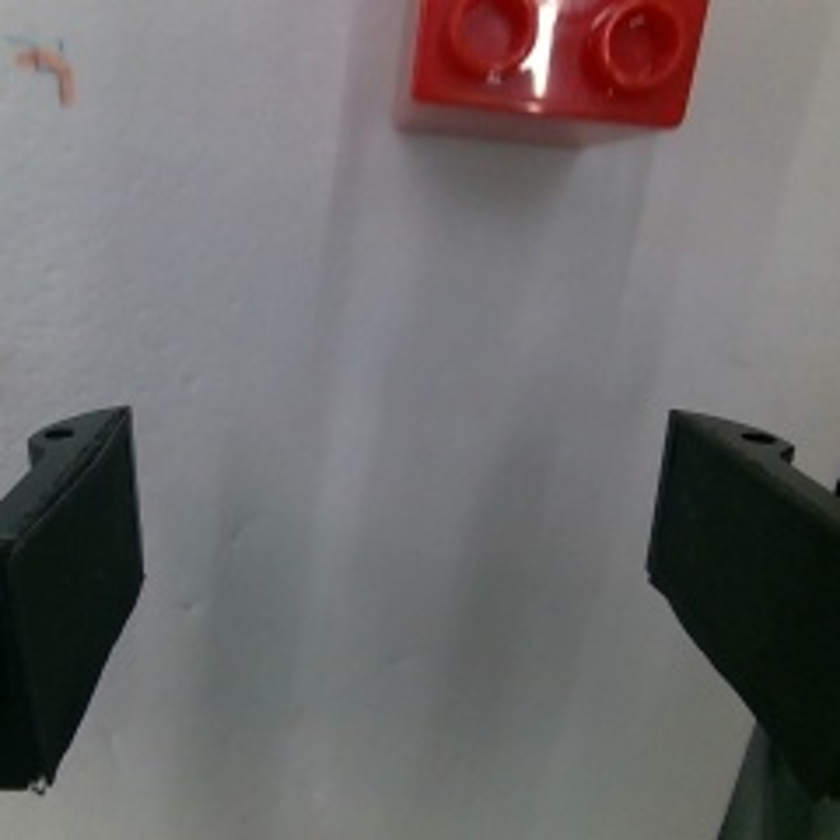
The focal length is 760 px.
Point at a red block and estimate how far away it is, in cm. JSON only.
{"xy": [537, 71], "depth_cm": 8.5}
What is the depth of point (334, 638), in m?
0.152
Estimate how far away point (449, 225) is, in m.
0.130
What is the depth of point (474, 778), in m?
0.160
